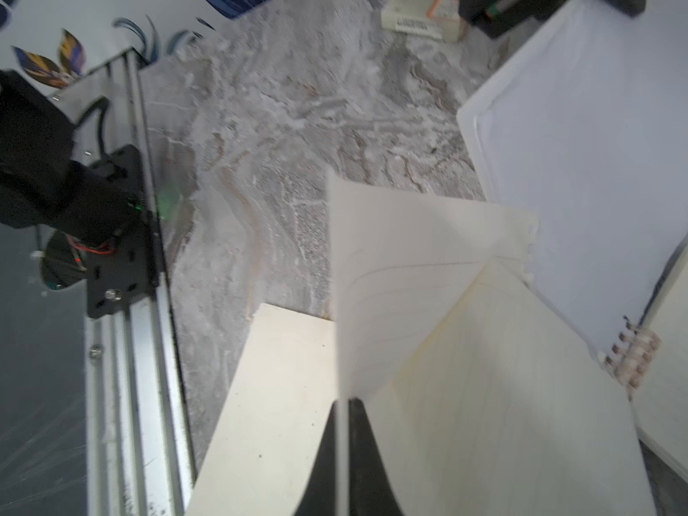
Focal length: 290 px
**how far away is the coil @ [638, 353] from the camera in this shot
Give it in inches.**
7.5 inches.

**How far away does point [296, 496] sit from the point where this was shot? Give it in inches.**
8.3 inches.

**Quick one: depth of point [136, 188]? Give it in inches.**
13.2 inches.

**Range to point [69, 40]? Give it in inches.**
16.4 inches.

**Which one is closer up, point [37, 312] or point [28, 116]?**
Point [28, 116].

